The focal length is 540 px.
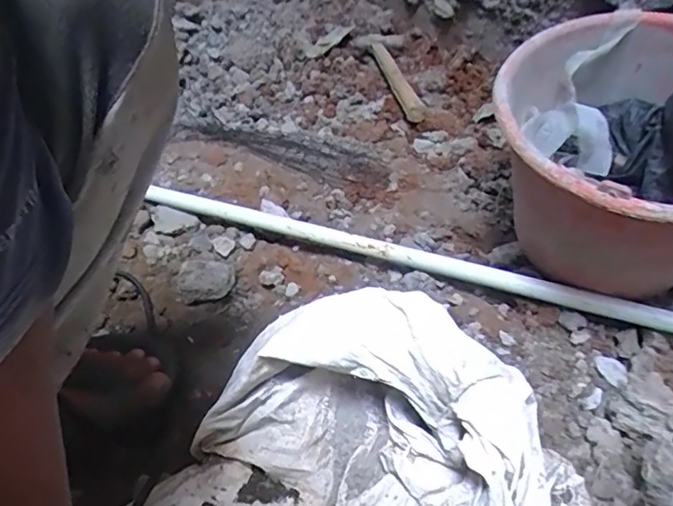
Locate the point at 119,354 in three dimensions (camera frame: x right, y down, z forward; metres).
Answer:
(-0.229, 0.107, 0.568)

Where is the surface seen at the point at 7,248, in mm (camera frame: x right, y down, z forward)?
(-141, -2, 230)

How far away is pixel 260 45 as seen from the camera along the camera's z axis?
1.098 m

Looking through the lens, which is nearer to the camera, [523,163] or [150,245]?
[523,163]

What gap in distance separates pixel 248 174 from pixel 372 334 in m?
0.477

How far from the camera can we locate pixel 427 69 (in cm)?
98.7

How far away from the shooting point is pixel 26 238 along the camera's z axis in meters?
0.241

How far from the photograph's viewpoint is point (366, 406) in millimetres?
468

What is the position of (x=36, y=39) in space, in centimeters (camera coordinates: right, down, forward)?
(-13.2, -9.4, 23.7)

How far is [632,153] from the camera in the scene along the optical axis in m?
0.574

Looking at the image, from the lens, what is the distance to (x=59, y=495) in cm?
26.3

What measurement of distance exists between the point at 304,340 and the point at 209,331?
0.242 m

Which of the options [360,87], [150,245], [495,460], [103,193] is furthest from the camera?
[360,87]

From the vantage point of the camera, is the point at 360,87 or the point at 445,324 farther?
the point at 360,87

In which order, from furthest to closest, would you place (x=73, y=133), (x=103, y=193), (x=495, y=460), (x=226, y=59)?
(x=226, y=59) → (x=495, y=460) → (x=103, y=193) → (x=73, y=133)

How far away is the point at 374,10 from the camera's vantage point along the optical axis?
3.876 feet

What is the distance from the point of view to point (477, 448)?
35.7 cm

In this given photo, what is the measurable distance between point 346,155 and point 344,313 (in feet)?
1.471

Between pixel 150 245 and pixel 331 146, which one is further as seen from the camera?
pixel 331 146

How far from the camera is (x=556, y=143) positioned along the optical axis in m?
0.606

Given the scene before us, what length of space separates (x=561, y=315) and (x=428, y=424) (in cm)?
25.3

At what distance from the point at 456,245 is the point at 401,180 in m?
0.141

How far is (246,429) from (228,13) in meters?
1.032
